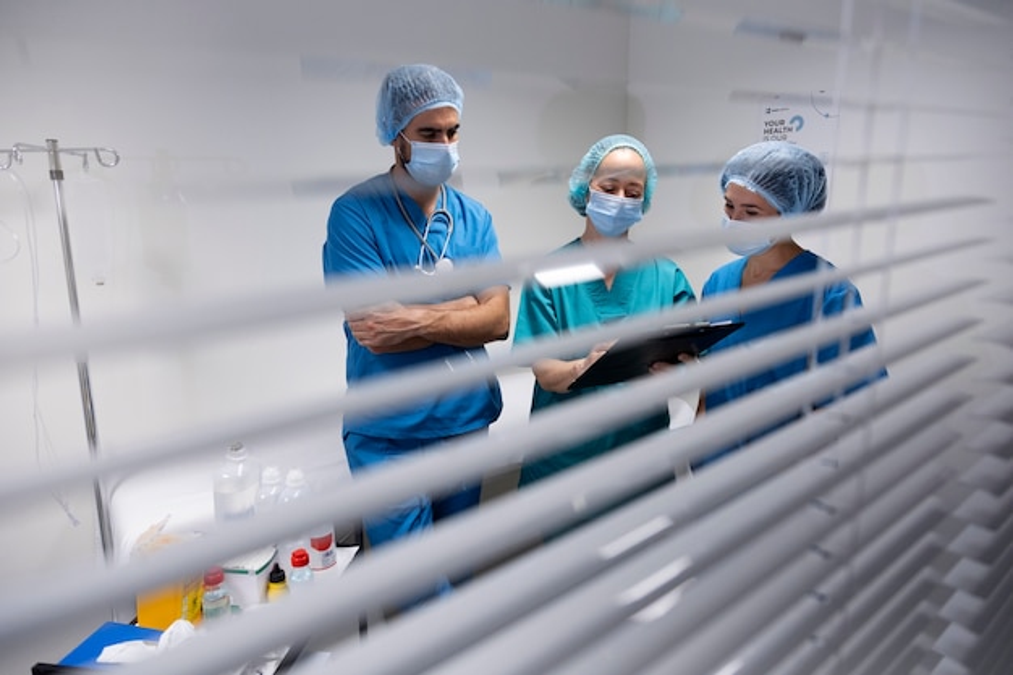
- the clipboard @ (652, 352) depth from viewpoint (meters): 1.31
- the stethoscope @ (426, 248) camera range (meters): 1.64
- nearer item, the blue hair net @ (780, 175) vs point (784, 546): point (784, 546)
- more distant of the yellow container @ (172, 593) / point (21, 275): point (21, 275)
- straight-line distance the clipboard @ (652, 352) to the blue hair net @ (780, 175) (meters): 0.52
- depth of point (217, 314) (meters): 0.60
